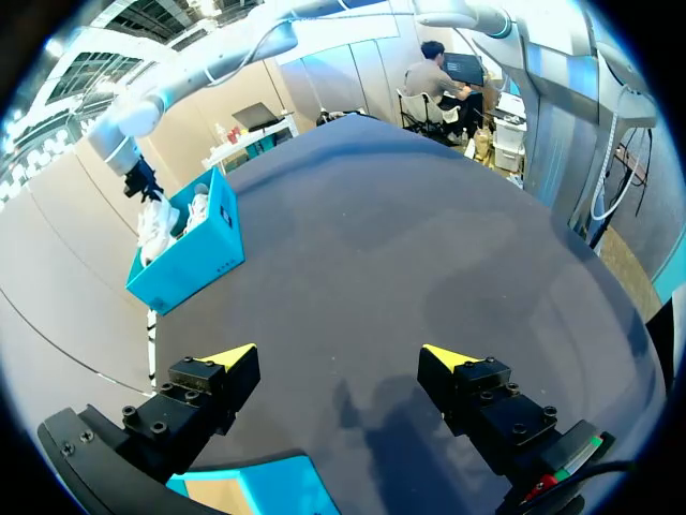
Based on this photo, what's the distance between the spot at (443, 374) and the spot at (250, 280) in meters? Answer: 0.428 metres
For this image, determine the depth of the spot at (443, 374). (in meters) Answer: 0.081 metres
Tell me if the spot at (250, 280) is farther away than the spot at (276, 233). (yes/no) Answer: no
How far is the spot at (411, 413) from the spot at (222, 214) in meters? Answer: 0.542 metres
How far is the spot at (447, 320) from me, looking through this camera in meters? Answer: 0.292 metres
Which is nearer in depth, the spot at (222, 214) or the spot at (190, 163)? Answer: the spot at (222, 214)
